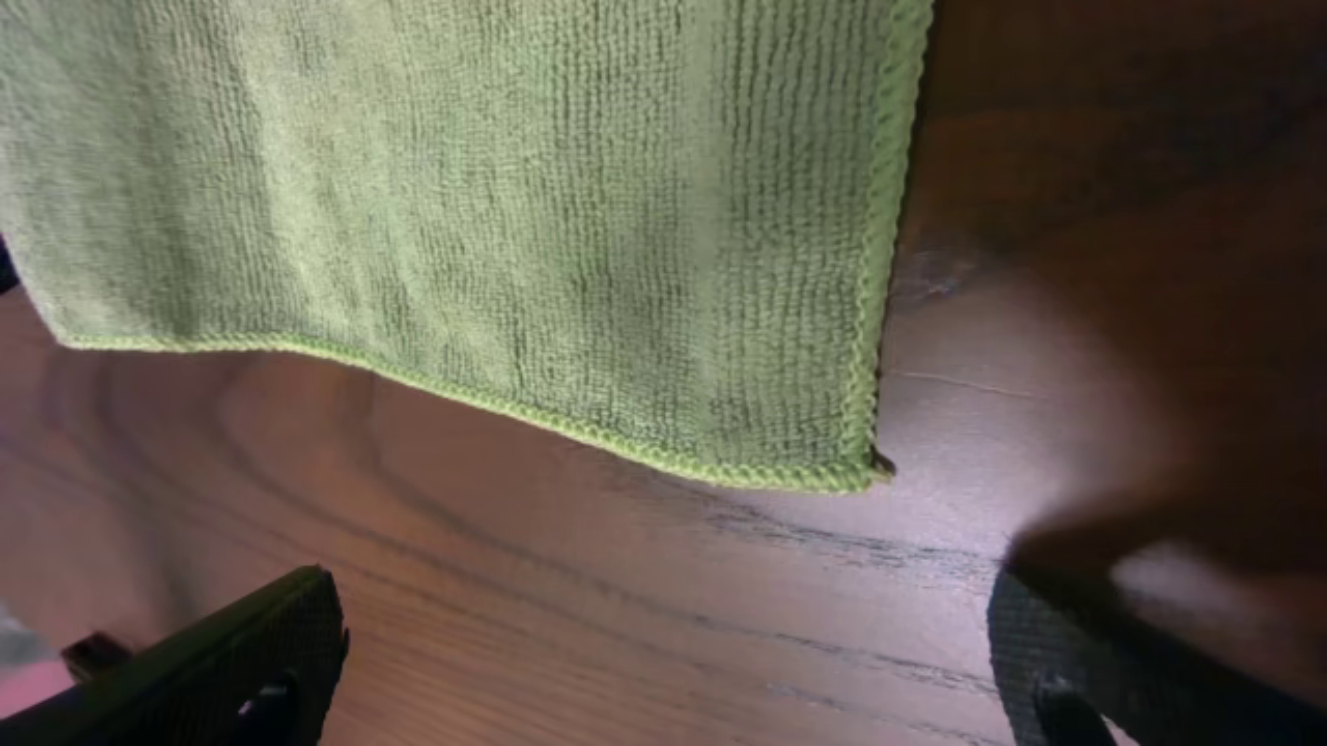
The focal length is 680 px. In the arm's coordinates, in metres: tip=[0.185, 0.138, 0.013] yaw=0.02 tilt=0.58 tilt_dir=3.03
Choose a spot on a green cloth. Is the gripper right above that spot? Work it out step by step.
Green cloth: pixel (531, 204)
Where the gripper would land: (746, 522)
Gap right in the image ≈ -0.043 m
Gap up in the image ≈ 0.052 m
Image right, in the arm's axes = (cos(yaw), sin(yaw)) = (cos(0.02), sin(0.02)) = (1.000, 0.020)
Image up, in the arm's axes = (-sin(yaw), cos(yaw)) = (-0.020, 1.000)
Move = gap right × image right + gap up × image up = -0.043 × (1.000, 0.020) + 0.052 × (-0.020, 1.000) = (-0.044, 0.051) m
Target = tip + move = (0.185, 0.138) + (-0.044, 0.051) = (0.141, 0.189) m
Length of the move = √((-0.044)² + 0.051²) = 0.067 m
Lined up (within 0.02 m)? 0.067 ≥ 0.02, so no
